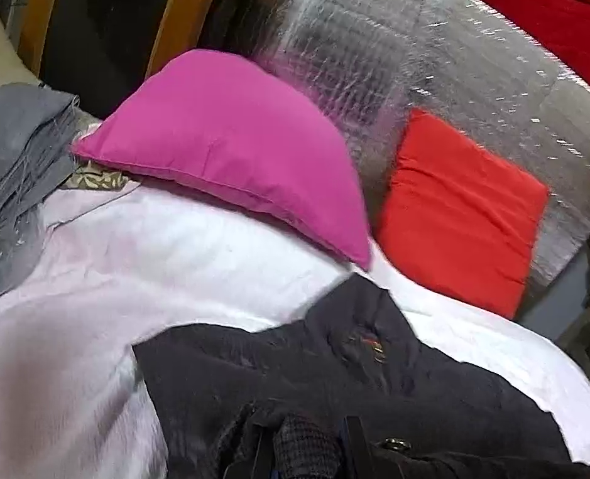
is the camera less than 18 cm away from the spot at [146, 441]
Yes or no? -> No
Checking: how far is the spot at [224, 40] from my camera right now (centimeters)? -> 74.4 cm
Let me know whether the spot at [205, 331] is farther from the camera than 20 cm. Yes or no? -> Yes
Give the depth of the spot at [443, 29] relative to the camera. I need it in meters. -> 0.717 m
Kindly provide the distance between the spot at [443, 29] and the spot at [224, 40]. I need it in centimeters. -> 45.9 cm
